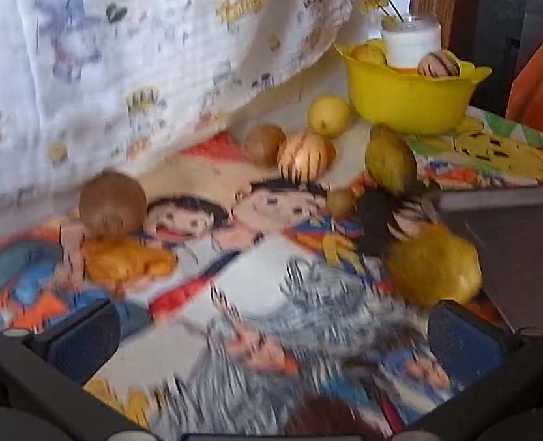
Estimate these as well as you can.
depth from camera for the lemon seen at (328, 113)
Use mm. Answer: 585
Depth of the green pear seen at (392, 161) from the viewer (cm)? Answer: 47.0
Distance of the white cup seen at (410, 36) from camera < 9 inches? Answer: Nope
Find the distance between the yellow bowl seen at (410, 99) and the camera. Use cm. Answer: 57.5
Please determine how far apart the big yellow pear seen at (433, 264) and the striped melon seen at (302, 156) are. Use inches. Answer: 7.9
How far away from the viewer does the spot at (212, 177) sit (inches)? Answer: 19.1
